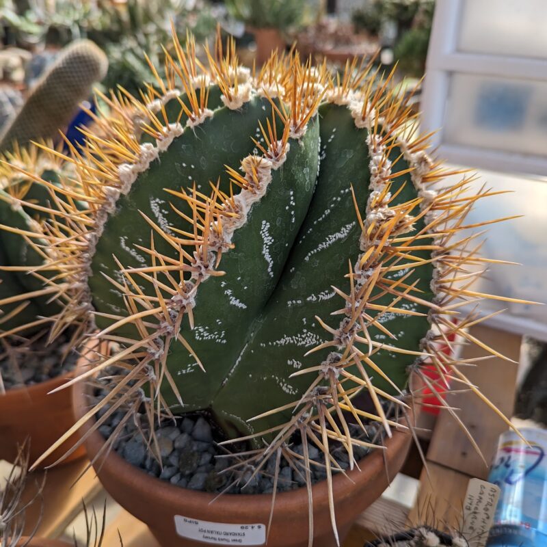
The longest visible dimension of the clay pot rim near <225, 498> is 15 cm.
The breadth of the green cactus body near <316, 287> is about 14 cm.
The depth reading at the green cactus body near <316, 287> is 35 cm.
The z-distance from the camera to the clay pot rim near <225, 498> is 37 cm.
